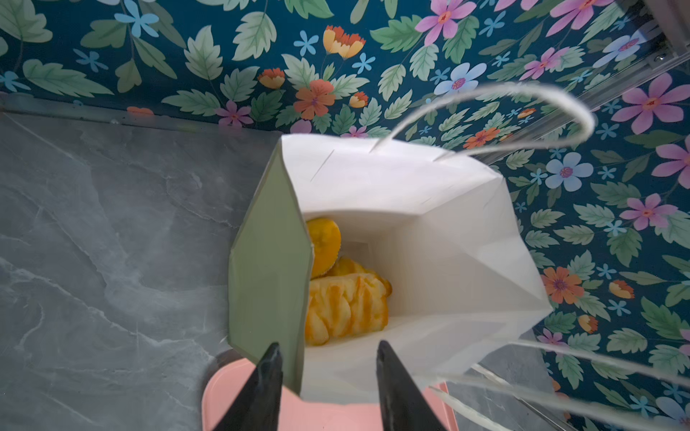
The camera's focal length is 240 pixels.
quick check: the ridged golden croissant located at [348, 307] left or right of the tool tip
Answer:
Looks like right.
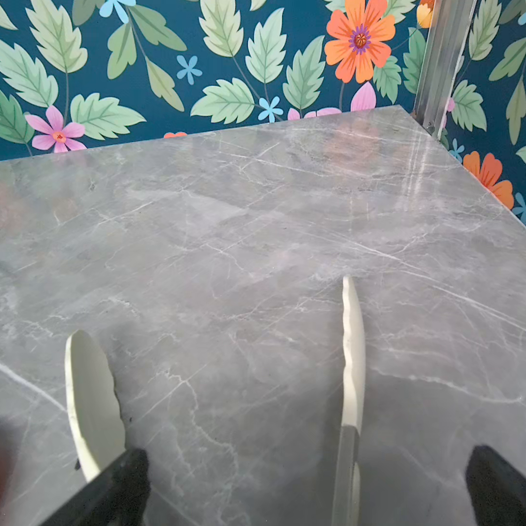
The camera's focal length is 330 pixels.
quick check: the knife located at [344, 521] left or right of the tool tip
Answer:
Looks like right.
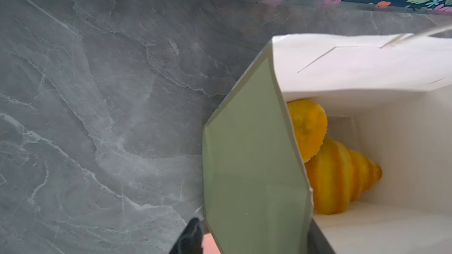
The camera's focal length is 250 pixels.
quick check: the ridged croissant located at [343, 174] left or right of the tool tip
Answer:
Looks like right.
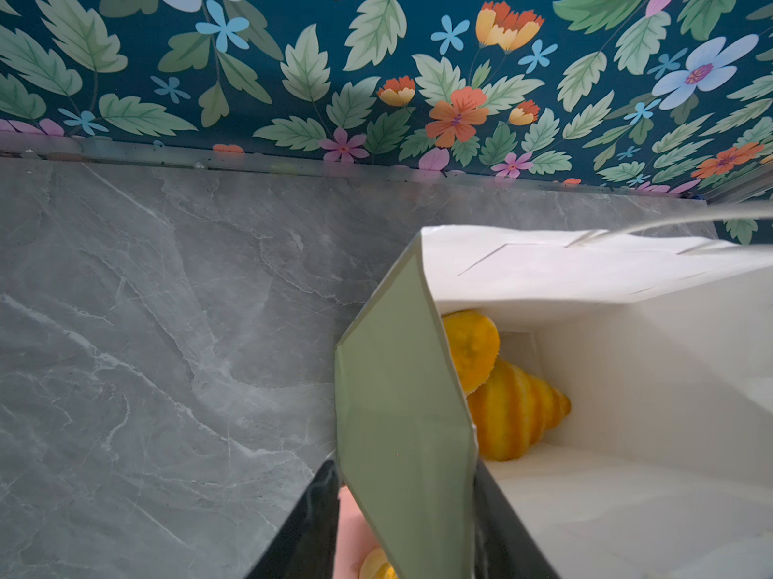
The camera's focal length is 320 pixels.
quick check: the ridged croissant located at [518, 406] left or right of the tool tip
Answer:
Looks like right.
